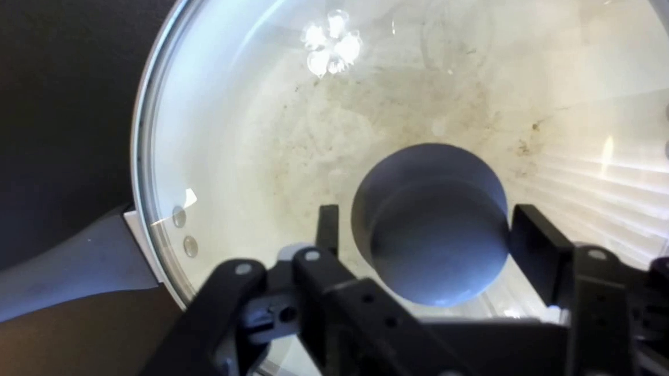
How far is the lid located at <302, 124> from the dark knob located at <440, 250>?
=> 12.9 cm
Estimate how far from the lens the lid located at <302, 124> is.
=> 25.2 cm
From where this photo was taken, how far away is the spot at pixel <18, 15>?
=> 25.0 cm
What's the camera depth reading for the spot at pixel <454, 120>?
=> 24.4 cm
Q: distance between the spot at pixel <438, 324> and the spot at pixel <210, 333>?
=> 5.0 cm
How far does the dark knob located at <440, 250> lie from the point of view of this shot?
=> 15.4 cm
